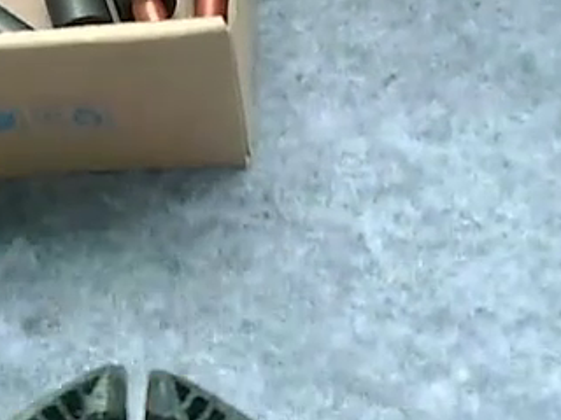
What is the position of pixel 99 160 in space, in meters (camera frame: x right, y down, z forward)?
(-0.049, -0.014, 0.212)

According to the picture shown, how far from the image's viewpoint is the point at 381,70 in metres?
0.229

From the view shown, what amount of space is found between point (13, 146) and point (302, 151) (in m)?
0.078

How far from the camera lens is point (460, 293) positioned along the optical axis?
0.628 feet

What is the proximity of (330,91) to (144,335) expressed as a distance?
3.44 inches

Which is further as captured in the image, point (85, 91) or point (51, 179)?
point (51, 179)

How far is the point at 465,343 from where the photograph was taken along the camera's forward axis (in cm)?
18.4

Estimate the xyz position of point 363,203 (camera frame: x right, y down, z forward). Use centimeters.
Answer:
(2.1, -0.2, 20.6)

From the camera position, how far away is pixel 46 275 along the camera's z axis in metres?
0.200

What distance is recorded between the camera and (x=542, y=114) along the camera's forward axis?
0.218m

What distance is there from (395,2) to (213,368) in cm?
12.6

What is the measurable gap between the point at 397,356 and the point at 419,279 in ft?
0.068

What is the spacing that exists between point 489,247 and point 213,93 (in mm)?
76

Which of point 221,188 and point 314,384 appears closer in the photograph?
point 314,384

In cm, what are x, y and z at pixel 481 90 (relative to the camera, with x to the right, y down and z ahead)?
(5.4, -3.2, 22.3)

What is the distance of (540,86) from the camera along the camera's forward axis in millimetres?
223

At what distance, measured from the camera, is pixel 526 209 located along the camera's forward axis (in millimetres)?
203

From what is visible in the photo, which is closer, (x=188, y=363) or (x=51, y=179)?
(x=188, y=363)

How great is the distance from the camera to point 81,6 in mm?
226

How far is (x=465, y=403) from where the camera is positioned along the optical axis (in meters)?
0.177
